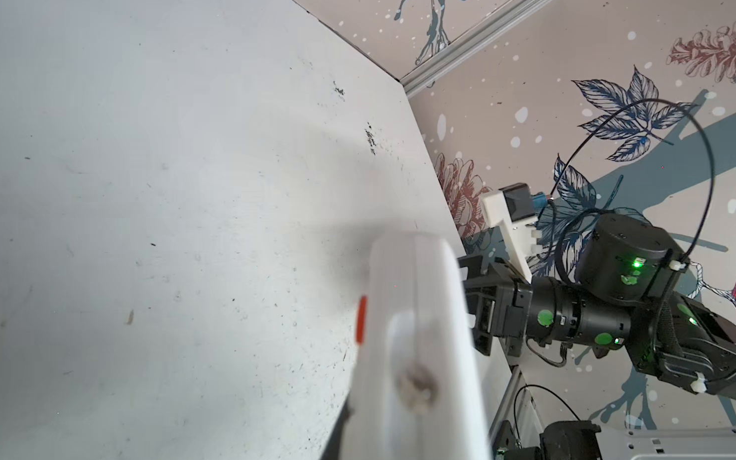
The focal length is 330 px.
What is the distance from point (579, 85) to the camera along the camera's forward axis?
0.677 m

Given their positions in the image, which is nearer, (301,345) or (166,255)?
(166,255)

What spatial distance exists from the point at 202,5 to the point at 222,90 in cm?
10.4

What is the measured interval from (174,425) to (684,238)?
0.812m

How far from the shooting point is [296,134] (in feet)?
1.375

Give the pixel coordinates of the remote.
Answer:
(419, 381)

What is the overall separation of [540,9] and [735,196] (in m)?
0.529

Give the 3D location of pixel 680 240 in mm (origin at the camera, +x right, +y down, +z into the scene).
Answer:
(599, 19, 590)

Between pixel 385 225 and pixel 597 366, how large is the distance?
56.4cm

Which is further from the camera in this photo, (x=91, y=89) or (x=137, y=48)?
(x=137, y=48)

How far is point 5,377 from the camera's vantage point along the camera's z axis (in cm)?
17.6

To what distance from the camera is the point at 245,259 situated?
298mm

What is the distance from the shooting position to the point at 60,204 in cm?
21.3

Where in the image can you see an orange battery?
(360, 320)

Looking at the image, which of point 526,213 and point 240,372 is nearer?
point 240,372

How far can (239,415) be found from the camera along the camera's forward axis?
0.251m

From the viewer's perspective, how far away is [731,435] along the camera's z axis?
37.1 centimetres

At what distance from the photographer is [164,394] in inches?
8.69

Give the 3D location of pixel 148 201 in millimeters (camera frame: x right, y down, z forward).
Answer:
(-153, -20, 252)
